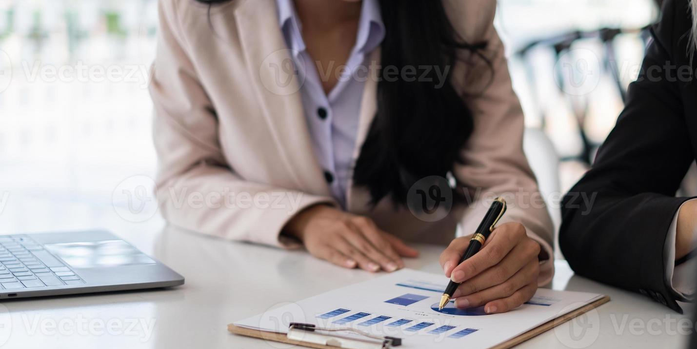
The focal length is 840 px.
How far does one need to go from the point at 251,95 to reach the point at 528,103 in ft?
8.71

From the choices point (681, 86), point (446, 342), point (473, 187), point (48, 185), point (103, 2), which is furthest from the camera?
point (103, 2)

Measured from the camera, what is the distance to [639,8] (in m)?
4.59

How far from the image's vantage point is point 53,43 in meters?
4.37

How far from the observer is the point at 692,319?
1.49ft

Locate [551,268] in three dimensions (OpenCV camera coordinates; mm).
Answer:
(285, 132, 1167)

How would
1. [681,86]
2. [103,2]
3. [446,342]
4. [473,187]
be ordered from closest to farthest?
[446,342]
[681,86]
[473,187]
[103,2]

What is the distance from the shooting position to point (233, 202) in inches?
57.5

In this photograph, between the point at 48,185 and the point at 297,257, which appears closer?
the point at 297,257

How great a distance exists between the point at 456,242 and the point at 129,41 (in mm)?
3831

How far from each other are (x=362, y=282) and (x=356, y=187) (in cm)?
45

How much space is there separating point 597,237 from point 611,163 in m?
0.18

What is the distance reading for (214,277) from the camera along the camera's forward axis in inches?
46.7

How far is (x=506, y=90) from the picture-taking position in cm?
153

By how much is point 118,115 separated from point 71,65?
56 centimetres

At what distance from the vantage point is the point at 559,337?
91 cm

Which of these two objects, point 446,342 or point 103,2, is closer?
point 446,342

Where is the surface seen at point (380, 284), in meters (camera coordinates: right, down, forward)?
(0.04, 0.15, 1.12)

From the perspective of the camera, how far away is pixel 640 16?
4685 millimetres

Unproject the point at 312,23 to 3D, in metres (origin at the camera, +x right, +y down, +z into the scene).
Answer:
(-0.07, -0.29, 1.64)

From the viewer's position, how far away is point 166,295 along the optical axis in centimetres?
108

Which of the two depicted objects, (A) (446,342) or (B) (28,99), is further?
(B) (28,99)

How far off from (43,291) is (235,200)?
1.53 ft
